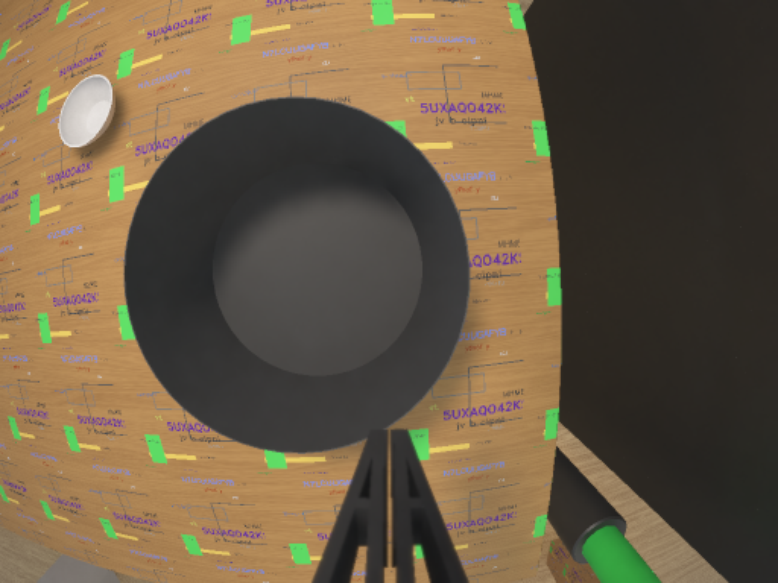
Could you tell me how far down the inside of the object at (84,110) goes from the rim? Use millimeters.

29 mm.

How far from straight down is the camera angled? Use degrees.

6 degrees.

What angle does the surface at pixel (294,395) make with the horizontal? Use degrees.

83 degrees.

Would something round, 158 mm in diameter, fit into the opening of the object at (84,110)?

No.

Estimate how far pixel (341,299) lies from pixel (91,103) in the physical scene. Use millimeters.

388 mm.

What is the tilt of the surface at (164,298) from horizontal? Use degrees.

86 degrees.

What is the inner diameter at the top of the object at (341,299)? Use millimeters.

226 mm.

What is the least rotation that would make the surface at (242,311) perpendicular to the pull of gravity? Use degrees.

0 degrees.

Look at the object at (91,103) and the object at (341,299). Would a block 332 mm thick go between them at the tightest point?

No.

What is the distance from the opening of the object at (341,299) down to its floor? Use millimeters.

130 mm.

